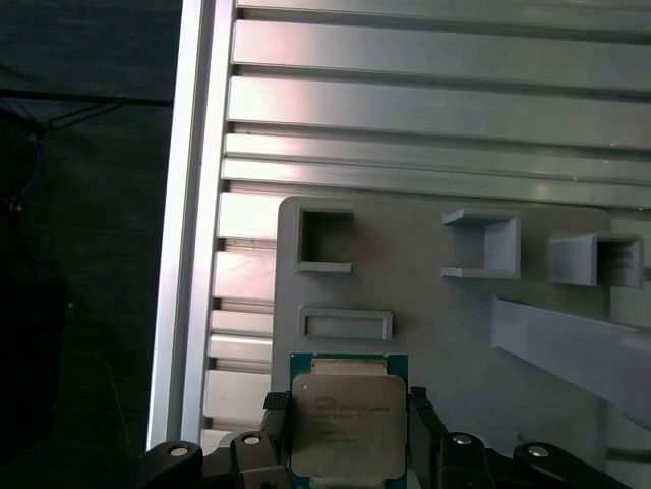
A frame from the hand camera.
estimated depth of the shallow rectangular pocket at (345,324): 25.2 cm
the cpu at (349,422) z distance from camera: 14.9 cm
grip width for the shallow rectangular pocket at (345,324): 1.9 cm
the shallow rectangular pocket at (345,324) longest visible dimension: 5.7 cm
Euclidean the cpu at (349,422)–the shallow rectangular pocket at (345,324): 10.4 cm
